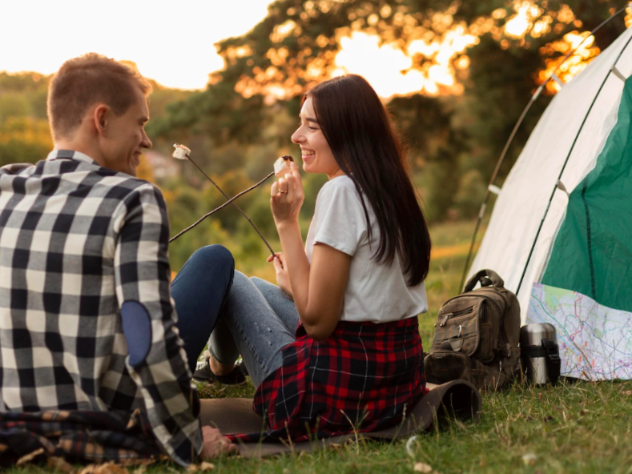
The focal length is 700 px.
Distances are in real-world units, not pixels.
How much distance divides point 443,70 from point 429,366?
25.2 ft

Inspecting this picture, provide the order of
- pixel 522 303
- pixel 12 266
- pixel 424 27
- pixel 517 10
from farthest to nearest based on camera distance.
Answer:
pixel 424 27 → pixel 517 10 → pixel 522 303 → pixel 12 266

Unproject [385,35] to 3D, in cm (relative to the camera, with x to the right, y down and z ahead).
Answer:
(95, -276, 954)

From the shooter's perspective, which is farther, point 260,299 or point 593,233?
point 593,233

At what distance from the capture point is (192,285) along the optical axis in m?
2.26

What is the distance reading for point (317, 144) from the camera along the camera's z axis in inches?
88.4

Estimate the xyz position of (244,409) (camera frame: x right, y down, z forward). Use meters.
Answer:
(-0.26, 0.64, 2.57)

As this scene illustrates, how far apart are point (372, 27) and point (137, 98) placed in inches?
318

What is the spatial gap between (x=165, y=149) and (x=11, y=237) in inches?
1603

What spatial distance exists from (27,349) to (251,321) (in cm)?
83

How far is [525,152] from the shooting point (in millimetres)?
4720

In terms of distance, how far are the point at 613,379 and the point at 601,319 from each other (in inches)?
13.0

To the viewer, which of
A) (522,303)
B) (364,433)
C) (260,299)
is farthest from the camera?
(522,303)

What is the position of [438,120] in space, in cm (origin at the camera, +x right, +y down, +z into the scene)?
(175, -167, 1001)

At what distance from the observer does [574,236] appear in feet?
11.1

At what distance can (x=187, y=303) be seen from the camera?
7.27ft

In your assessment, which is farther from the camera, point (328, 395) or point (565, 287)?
point (565, 287)

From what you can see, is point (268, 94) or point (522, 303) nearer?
point (522, 303)

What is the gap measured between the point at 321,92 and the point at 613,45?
248 cm

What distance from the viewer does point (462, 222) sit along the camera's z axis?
22327 mm

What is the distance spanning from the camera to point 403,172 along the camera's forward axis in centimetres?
222

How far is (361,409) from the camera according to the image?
2187mm

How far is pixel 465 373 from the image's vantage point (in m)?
2.86
